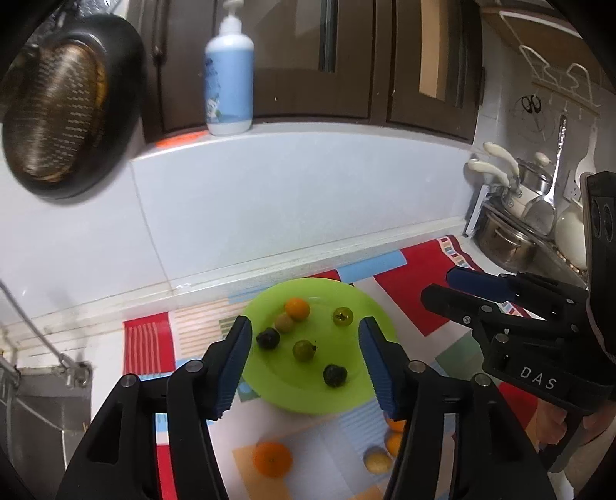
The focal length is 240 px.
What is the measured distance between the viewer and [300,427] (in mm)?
213

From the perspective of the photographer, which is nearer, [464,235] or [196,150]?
[196,150]

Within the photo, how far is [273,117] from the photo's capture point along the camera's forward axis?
0.955ft

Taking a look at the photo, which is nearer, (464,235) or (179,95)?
(179,95)

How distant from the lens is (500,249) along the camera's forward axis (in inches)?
17.07

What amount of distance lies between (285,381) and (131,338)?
0.235 m

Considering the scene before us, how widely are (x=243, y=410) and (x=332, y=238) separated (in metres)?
0.287

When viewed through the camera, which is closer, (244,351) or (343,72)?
(244,351)

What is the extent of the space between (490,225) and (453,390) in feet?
1.895

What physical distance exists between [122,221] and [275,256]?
0.227m

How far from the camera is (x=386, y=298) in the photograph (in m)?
0.371

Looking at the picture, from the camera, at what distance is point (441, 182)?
1.357ft

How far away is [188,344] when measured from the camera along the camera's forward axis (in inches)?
11.25

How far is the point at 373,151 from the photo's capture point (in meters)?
0.313

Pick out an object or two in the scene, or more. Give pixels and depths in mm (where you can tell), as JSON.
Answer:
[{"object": "pots", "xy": [504, 239], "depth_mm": 412}, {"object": "dark pan", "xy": [66, 127]}, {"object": "green plate", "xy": [347, 400], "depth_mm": 227}]

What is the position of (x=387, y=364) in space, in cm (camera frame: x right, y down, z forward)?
(3.1, 3.9, 8.0)

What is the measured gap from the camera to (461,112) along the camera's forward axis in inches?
15.65

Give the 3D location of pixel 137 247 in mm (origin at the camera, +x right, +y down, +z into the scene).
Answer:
(-219, -18, 252)
